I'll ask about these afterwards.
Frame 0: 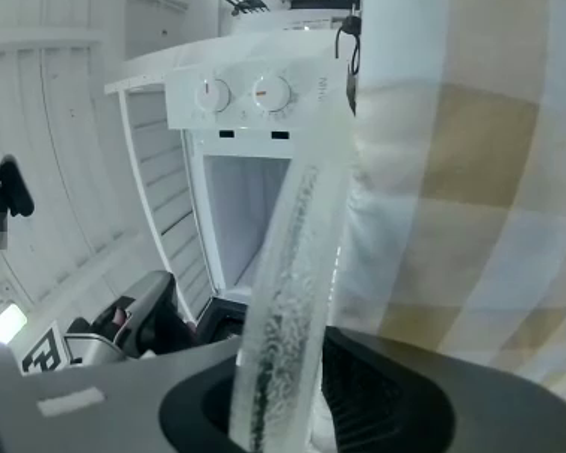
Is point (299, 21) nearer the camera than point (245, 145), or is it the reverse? Point (245, 145)
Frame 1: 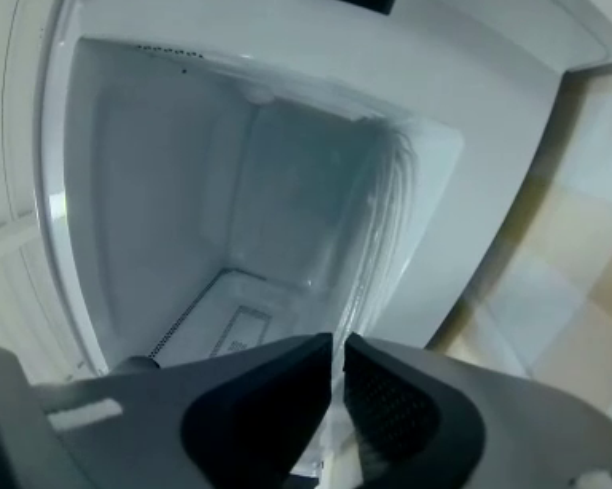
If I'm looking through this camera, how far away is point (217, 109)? 9.2 in
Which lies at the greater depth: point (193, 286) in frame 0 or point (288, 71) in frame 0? Point (193, 286) in frame 0
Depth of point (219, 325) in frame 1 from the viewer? 12.7 in
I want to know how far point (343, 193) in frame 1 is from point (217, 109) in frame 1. 7.2 in
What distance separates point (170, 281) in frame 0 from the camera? 9.6 in
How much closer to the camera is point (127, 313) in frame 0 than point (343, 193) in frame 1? 4.6 in
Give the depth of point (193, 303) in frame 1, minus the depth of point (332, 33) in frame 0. -23.5 in
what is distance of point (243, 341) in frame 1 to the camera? 12.6 in
